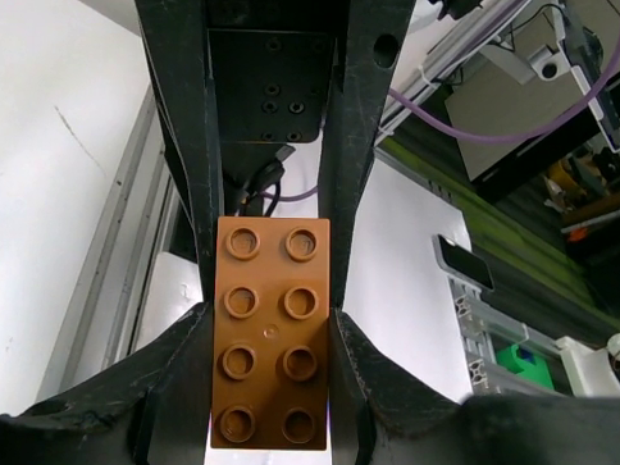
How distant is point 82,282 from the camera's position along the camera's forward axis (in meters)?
0.461

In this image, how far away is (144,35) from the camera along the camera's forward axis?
0.446 feet

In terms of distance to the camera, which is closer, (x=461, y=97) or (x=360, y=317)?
(x=360, y=317)

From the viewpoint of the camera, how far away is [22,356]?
1.273 ft

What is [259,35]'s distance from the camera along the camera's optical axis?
0.164 metres

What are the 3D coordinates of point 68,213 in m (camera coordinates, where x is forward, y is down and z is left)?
(0.490, -0.019, 0.239)

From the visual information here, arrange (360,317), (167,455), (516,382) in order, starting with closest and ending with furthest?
(167,455) < (360,317) < (516,382)

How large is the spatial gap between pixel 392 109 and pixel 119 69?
1.384ft

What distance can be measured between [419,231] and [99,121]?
57.4 centimetres

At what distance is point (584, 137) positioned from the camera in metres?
3.634

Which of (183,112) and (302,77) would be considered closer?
(183,112)

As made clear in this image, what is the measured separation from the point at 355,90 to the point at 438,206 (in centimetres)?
92.2

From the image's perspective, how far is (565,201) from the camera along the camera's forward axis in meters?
5.340

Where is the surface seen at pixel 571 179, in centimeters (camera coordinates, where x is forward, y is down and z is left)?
(539.2, -54.5, -274.2)

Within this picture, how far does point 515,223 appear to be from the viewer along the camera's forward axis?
4.234 m

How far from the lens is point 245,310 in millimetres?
137

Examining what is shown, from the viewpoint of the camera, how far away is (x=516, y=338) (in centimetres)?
89.6

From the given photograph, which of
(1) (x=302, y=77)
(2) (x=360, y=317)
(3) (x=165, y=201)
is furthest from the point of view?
(2) (x=360, y=317)

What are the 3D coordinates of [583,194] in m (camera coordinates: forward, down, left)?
(5.313, -0.392, -2.825)

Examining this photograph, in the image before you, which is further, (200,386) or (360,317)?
(360,317)

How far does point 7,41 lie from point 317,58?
0.539 m

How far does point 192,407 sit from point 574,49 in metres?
0.734

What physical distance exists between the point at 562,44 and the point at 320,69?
2.084 ft
